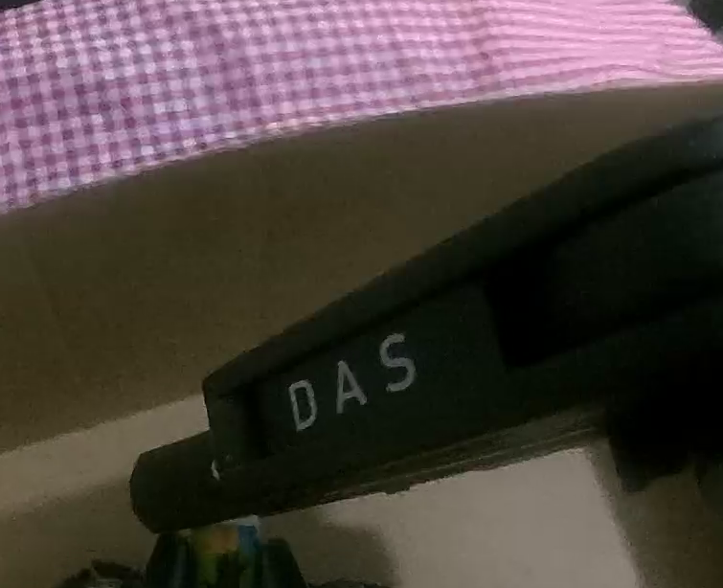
Of the spot at pixel (47, 353) and the spot at pixel (237, 146), which is a longer way from the camera? The spot at pixel (47, 353)
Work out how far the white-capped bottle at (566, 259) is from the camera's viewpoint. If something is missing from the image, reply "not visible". not visible
Give a pixel on the pink checked cloth, and its distance along the optical axis in meters. If something is missing from the image, reply "not visible". (222, 60), 0.31 m
